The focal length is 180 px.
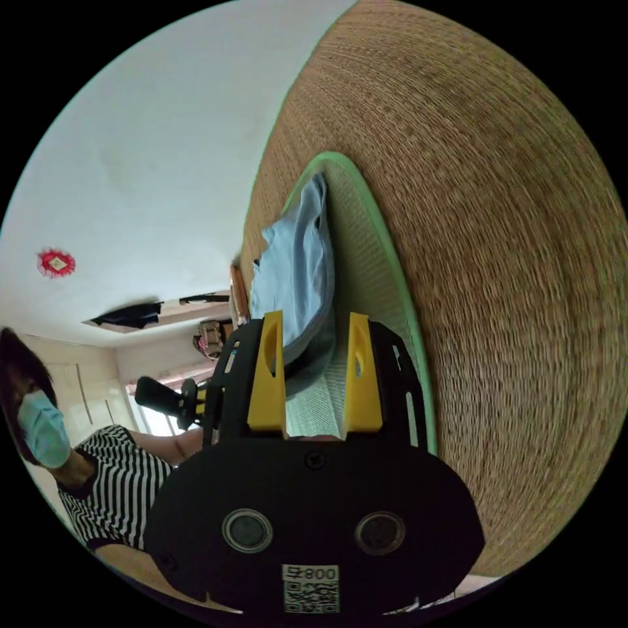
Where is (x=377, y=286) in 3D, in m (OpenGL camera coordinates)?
(0.059, 0.032, -0.172)

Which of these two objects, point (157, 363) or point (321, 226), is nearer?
point (321, 226)

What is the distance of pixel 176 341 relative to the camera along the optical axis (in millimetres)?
2799

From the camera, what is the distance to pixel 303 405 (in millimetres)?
440

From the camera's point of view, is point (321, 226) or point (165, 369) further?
point (165, 369)

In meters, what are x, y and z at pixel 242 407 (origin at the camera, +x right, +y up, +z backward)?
(-0.029, -0.034, -0.064)

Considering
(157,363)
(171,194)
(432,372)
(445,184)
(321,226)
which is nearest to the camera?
(445,184)

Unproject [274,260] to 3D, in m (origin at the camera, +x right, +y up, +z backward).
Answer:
(-0.096, 0.135, -0.399)

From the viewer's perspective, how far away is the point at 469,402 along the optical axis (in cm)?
10.4

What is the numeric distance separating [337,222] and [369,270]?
0.077 metres

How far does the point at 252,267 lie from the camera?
71.3 cm

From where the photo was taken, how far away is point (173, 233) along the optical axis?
0.572 meters

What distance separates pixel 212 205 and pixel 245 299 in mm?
578

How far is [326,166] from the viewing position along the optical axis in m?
0.192

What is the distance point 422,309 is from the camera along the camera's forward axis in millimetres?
137

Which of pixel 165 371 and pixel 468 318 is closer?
pixel 468 318

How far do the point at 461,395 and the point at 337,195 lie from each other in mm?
239

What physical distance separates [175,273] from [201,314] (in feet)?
5.108

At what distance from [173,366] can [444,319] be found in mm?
3865

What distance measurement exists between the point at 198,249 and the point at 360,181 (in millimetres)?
892

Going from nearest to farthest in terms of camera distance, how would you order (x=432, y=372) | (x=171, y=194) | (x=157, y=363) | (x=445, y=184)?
1. (x=445, y=184)
2. (x=432, y=372)
3. (x=171, y=194)
4. (x=157, y=363)

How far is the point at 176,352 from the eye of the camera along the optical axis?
9.132 ft

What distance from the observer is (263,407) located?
0.065 meters
